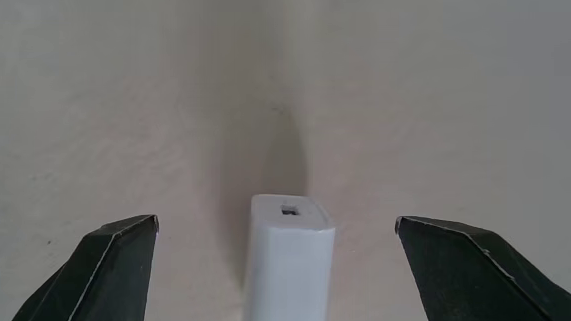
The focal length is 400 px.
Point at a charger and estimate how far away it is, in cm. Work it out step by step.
Pixel: (285, 288)
Edge pixels: (244, 293), (327, 299)
Apparent size = sqrt((327 - 244)^2 + (299 - 293)^2) = 83 px
Physical size: about 2.6 cm
Distance from the camera = focal length * physical size / apparent size = 400 * 2.6 / 83 = 12.5 cm
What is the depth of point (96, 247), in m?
0.073
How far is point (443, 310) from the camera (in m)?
0.084
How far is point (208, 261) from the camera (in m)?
0.154
